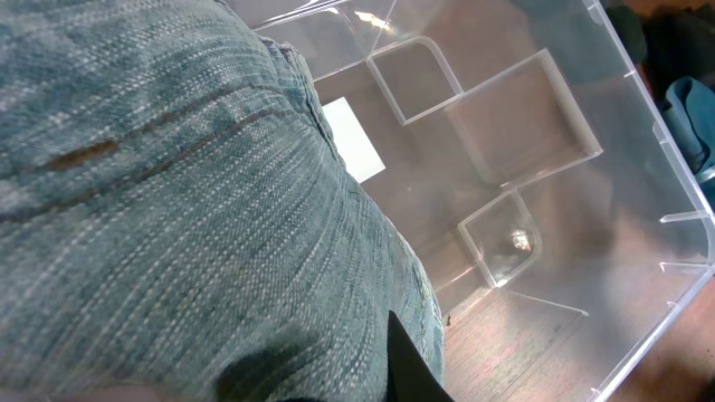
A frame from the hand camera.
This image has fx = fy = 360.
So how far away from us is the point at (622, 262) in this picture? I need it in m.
approximately 0.401 m
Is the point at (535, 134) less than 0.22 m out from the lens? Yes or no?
no
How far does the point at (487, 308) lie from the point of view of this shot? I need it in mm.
approximately 333 mm
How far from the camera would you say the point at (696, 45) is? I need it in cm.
approximately 43.8 cm
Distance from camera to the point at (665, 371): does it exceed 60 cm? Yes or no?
no
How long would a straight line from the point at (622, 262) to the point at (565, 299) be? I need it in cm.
approximately 9.7 cm
